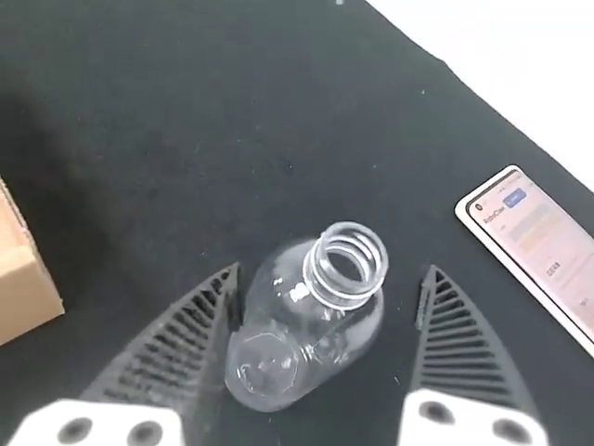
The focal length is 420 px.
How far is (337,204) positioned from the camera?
0.834ft

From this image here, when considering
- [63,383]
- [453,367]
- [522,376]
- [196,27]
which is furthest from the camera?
[196,27]

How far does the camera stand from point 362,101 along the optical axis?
0.307 meters

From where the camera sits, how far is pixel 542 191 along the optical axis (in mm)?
299

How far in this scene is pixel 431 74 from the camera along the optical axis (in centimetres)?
34.5

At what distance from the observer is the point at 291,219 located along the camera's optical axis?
0.241 metres

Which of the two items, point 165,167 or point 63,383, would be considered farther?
point 165,167

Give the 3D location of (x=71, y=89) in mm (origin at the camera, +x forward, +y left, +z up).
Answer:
(252, 131, 76)

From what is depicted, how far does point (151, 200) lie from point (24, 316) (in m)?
0.083

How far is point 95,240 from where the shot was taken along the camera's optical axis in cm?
20.7

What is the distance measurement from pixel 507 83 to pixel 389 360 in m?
0.268

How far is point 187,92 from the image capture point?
272 mm

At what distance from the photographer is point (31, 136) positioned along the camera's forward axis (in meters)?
0.230

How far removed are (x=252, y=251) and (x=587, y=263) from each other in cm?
21.6

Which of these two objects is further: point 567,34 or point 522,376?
point 567,34

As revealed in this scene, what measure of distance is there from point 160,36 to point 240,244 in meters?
0.165

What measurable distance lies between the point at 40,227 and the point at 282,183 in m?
0.128

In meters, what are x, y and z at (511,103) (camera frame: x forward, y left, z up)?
(0.357, -0.186, 0.096)

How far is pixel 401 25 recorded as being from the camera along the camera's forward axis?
37.3 cm

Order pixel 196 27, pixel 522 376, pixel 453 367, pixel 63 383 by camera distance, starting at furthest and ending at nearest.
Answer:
pixel 196 27 > pixel 522 376 > pixel 63 383 > pixel 453 367

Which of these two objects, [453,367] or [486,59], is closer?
[453,367]

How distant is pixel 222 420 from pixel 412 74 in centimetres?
28.4

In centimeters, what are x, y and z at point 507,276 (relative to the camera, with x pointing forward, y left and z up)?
(25.7, -13.1, -3.6)
